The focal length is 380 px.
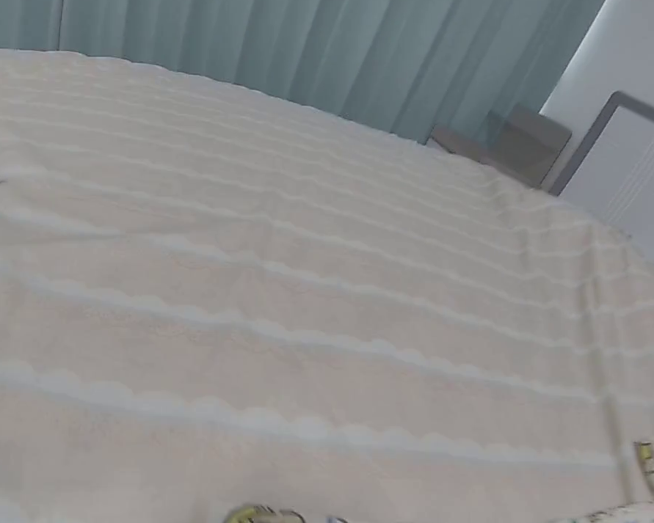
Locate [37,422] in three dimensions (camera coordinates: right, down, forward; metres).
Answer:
(-0.143, 0.072, 0.146)

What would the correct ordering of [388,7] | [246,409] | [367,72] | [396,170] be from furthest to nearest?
[367,72]
[388,7]
[396,170]
[246,409]

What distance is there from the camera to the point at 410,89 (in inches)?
53.57

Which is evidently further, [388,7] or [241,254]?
[388,7]

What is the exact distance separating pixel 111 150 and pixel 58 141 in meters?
0.07

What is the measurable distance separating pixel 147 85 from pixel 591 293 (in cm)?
87.3

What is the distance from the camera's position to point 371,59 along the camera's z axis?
50.02 inches

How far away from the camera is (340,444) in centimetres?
19.9

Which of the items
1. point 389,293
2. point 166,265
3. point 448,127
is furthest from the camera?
point 448,127

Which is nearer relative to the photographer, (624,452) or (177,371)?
(177,371)

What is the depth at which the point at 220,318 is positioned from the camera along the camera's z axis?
0.25 m

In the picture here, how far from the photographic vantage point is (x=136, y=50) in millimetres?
1087

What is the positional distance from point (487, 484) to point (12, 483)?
0.27 meters

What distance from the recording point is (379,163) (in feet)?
2.42

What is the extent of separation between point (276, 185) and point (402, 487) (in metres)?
0.38

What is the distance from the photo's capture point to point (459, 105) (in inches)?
56.28

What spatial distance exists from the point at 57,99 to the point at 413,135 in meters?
1.23

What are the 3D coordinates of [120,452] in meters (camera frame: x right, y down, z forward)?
(-0.100, 0.087, 0.151)

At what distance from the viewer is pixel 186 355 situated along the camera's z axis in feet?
0.71

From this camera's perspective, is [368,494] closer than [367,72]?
Yes

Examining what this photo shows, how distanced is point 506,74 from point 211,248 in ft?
4.90

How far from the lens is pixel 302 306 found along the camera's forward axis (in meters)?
0.29

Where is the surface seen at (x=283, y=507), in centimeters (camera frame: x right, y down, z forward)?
(-2.0, 11.6, 15.6)
